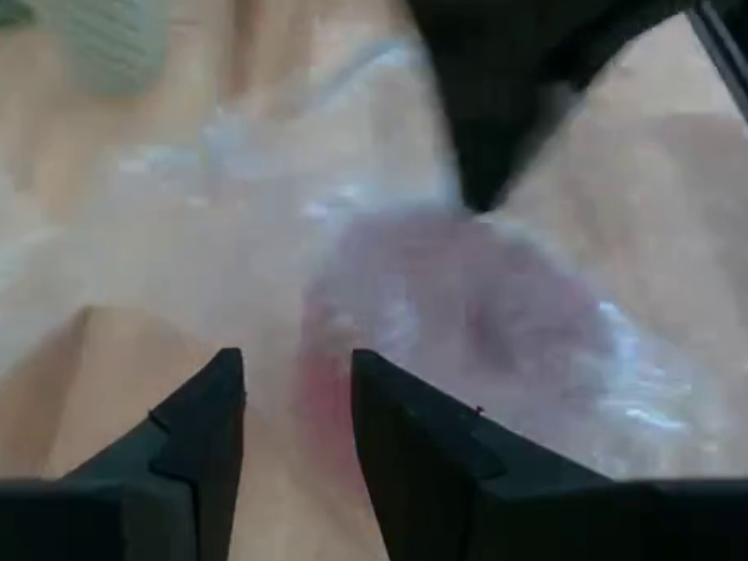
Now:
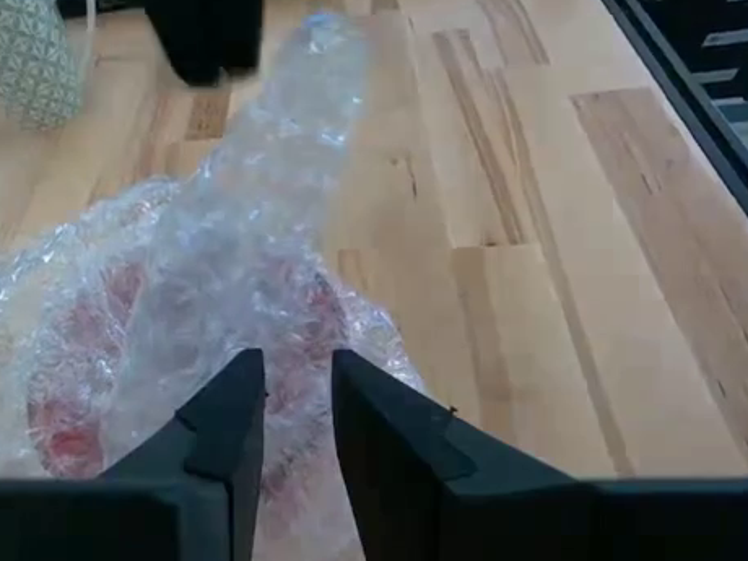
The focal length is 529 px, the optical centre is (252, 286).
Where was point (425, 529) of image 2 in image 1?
on the gripper
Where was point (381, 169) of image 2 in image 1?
hidden
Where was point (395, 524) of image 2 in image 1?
on the gripper
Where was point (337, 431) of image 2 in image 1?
on the gripper
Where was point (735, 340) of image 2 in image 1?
out of view
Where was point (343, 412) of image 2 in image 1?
on the gripper
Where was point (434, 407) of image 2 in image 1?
on the gripper
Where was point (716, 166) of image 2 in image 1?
out of view
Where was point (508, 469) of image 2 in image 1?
on the gripper
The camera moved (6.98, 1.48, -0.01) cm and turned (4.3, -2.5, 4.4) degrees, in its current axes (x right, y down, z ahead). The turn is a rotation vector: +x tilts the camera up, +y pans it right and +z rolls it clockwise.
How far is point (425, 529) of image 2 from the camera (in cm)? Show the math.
In image 1: it moves with the camera, so can't triangulate
Depth by eye ≈ 6.0 cm
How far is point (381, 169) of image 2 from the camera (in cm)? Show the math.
In image 1: hidden, so can't triangulate
Depth by eye ≈ 32.2 cm
